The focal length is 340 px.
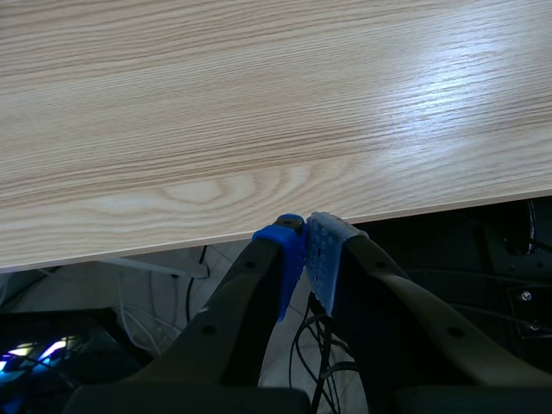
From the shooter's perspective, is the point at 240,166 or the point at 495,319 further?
the point at 495,319

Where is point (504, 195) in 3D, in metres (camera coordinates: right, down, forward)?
(0.121, -0.010, 0.179)

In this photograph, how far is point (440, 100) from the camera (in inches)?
7.67

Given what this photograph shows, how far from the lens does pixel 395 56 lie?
0.20 m

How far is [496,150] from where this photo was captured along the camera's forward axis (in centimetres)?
18.5

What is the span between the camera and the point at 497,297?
0.37 metres

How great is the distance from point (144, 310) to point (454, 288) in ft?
2.65

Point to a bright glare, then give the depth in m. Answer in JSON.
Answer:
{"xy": [448, 78], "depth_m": 0.197}

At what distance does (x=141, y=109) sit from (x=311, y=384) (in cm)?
77.6

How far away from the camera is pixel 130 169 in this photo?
0.681 feet

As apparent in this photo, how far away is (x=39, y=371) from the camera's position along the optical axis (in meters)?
0.74

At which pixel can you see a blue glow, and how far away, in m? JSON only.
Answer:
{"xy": [45, 354], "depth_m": 0.817}

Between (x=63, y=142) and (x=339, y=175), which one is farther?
(x=63, y=142)

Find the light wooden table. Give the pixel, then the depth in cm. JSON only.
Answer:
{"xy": [260, 103], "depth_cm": 20.8}

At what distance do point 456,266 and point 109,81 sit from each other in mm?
382

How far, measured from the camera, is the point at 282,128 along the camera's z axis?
0.664ft

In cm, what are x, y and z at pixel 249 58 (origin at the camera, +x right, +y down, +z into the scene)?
(-1.9, -10.0, 21.6)

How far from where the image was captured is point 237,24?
0.732ft

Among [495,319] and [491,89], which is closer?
[491,89]

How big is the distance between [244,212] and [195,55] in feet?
0.37
